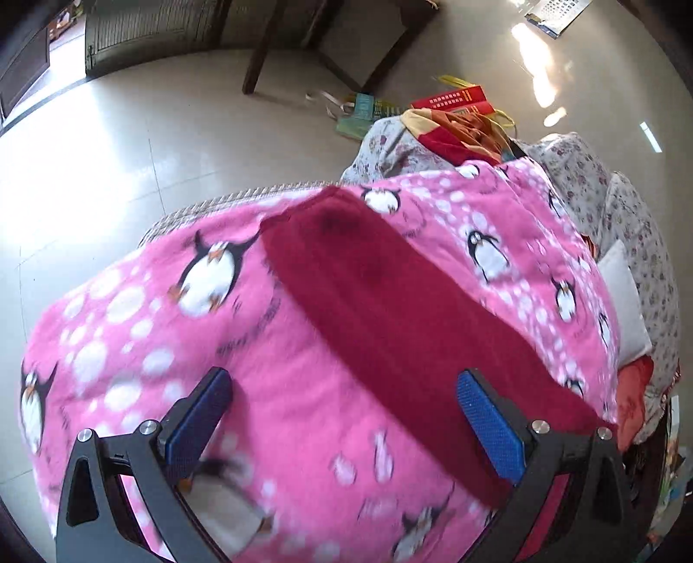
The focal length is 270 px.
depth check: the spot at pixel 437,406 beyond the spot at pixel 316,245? No
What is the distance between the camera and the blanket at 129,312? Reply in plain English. Somewhere near 98 mm.
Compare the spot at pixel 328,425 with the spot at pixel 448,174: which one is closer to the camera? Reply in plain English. The spot at pixel 328,425 is nearer.
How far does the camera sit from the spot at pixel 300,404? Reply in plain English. Somewhere near 104 mm.
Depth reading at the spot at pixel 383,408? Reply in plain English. It's about 113 mm away.
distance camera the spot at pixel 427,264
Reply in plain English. It's roughly 168 mm from the lens.
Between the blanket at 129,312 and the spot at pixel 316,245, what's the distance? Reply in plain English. 104 mm
